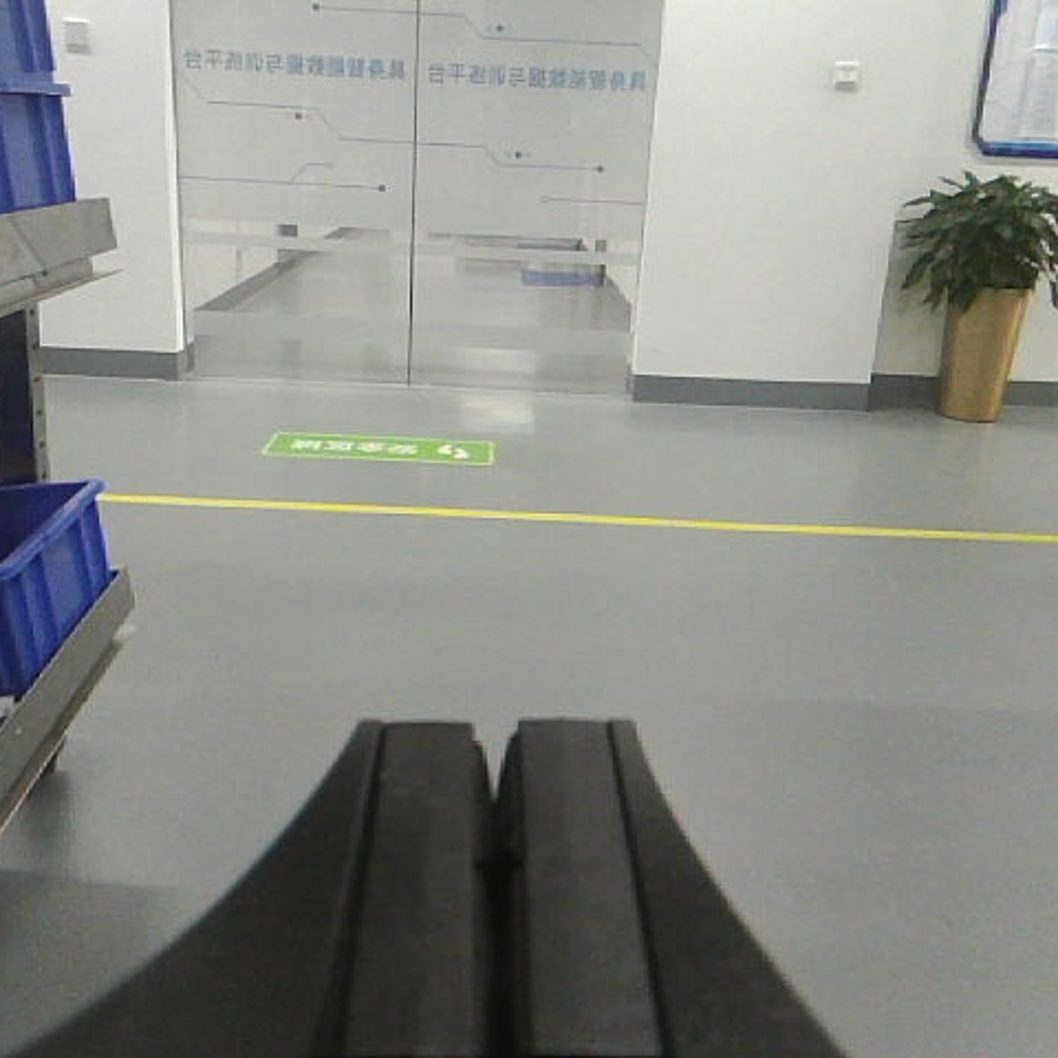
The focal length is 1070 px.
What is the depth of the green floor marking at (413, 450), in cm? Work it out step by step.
Actual size ≈ 74.1 cm
Edges: (270, 443), (494, 454)
Size in the image = √((494 − 270)² + (454 − 443)²) = 224 px
Depth = focal length × actual size / size in the image = 1070 × 74.1 / 224 = 354.0 cm
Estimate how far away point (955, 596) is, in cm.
256.9
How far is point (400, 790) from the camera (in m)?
0.11
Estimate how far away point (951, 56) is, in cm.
419.4
